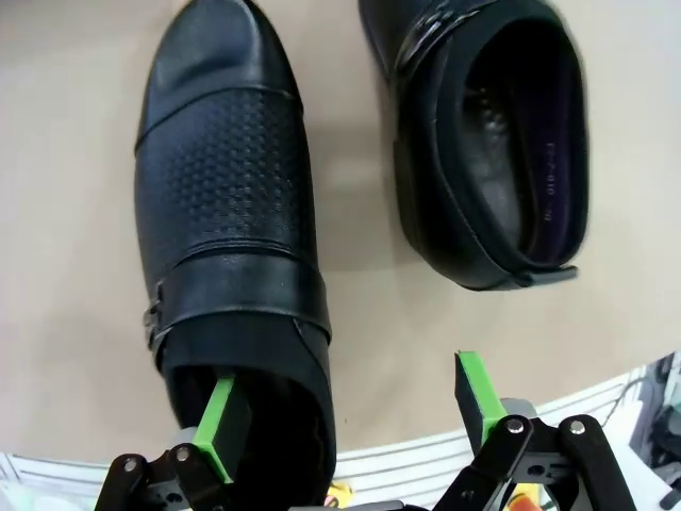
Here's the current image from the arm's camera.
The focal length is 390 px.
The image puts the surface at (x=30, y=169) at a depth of 17.7 cm.
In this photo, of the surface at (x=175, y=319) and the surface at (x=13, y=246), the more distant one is the surface at (x=13, y=246).
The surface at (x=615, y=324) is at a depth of 27.6 cm.
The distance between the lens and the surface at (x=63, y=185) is 18.4 cm.
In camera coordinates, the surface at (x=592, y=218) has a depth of 24.7 cm.
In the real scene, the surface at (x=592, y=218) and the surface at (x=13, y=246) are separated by 40.4 cm, point to point.
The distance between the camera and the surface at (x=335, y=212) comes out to 21.6 cm.
